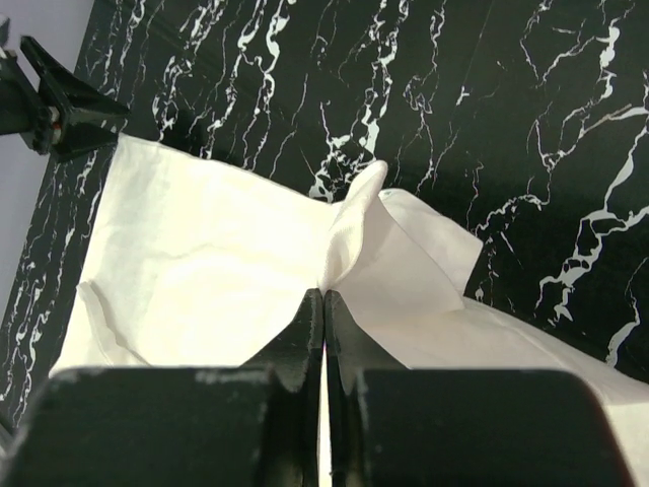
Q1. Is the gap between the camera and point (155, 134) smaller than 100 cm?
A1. Yes.

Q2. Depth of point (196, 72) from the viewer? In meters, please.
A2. 0.479 m.

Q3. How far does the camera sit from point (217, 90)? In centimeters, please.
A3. 46.0 cm.

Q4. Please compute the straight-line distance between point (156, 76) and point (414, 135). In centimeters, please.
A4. 36.5 cm.

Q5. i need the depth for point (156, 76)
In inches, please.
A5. 20.2 in.

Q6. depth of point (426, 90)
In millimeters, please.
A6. 343 mm.

